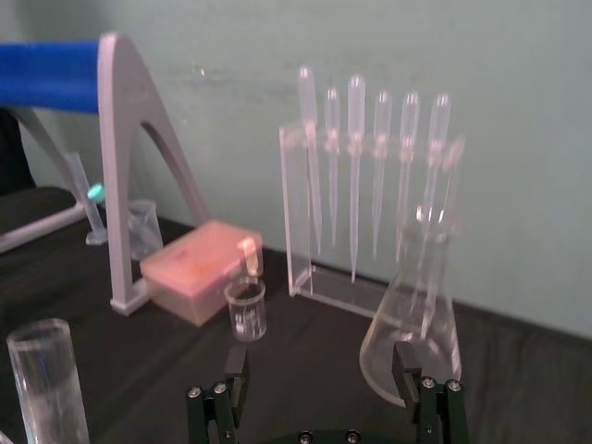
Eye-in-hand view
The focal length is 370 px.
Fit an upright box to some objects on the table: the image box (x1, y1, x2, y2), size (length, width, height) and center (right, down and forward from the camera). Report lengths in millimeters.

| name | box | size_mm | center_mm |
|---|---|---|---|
| clear plastic beaker | [224, 277, 266, 342] | [39, 39, 47] | [-50, 89, 366] |

